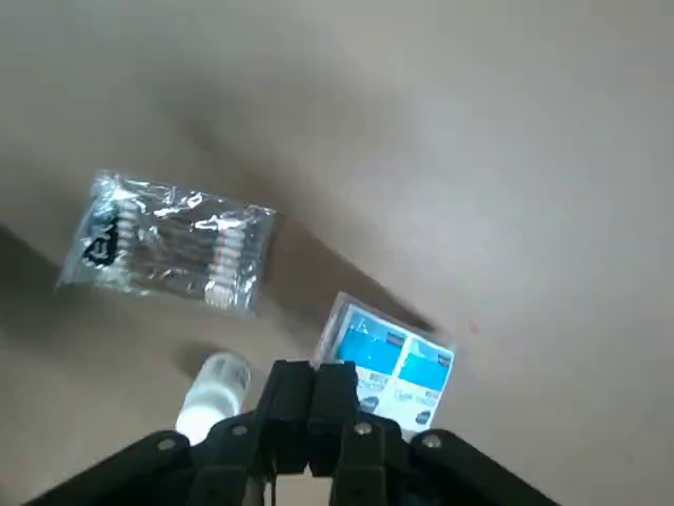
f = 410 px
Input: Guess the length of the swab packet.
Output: 11.5 cm
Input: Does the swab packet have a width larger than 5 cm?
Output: yes
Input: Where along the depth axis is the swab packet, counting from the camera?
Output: 24.9 cm
